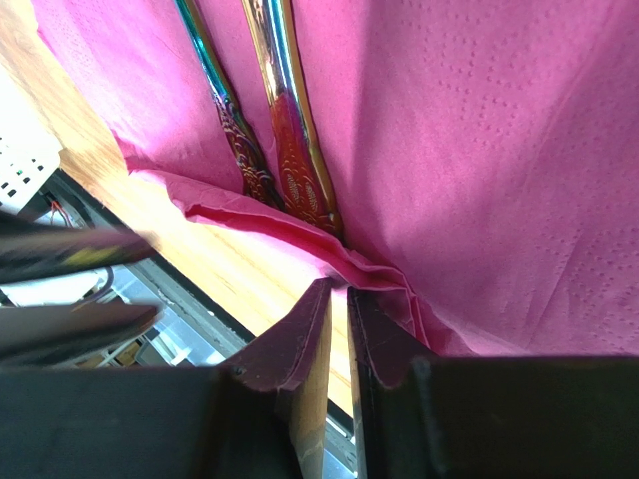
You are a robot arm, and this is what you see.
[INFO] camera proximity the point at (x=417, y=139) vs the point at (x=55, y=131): the point at (x=417, y=139)
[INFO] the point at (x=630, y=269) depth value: 7 cm
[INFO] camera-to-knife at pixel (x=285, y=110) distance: 11 cm
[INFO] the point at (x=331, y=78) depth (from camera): 9 cm
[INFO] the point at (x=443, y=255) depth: 11 cm
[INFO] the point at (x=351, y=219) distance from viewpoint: 12 cm
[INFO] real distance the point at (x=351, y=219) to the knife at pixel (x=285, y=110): 3 cm
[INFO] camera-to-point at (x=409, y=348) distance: 9 cm
